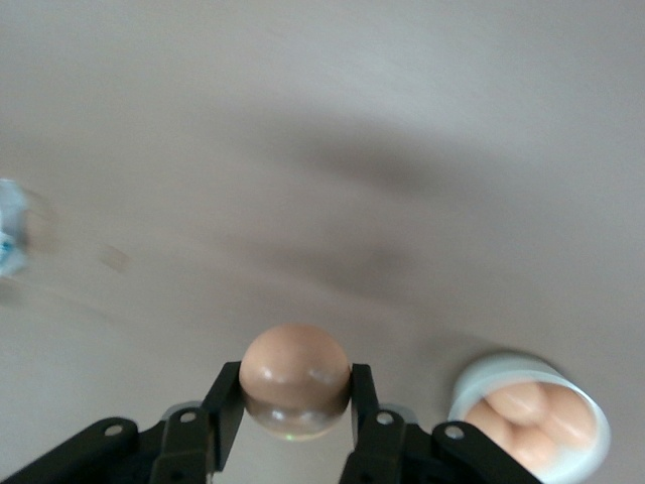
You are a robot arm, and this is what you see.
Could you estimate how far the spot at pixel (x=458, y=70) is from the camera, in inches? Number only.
11
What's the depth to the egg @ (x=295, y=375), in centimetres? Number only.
14
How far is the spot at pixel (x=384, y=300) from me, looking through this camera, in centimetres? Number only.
35
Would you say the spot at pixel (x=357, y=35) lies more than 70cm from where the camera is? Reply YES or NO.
NO
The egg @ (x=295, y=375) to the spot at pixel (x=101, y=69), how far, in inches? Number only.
13
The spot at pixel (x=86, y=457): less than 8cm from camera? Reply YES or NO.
NO
